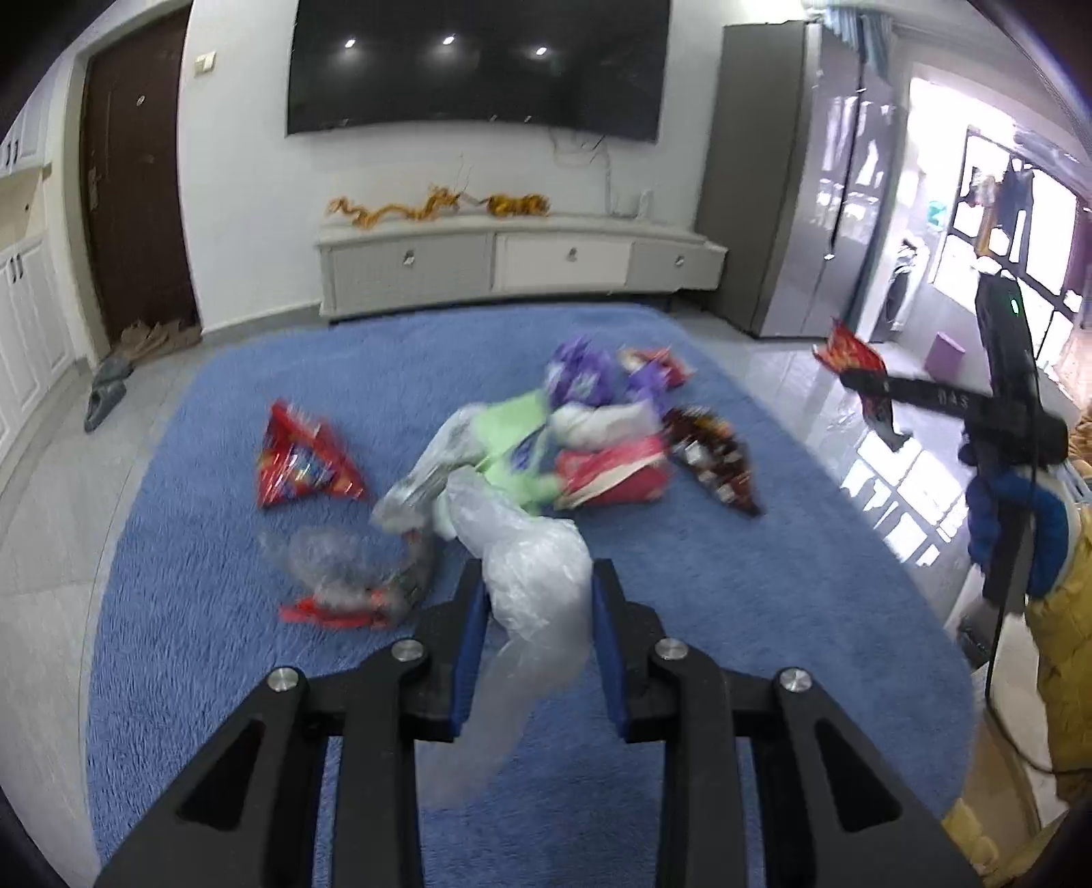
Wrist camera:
**Before I go further, how long is the red snack wrapper located at (627, 473)? No need to be exact.**
8 centimeters

**the red snack wrapper located at (627, 473), width
No need to be exact.**
4 centimeters

**In this picture, how far from the camera is the red snack wrapper located at (627, 473)? No need to be exact.**
28 centimeters

**I'd like the distance from the camera to the blue rug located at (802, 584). No need to be exact.**
26 centimeters

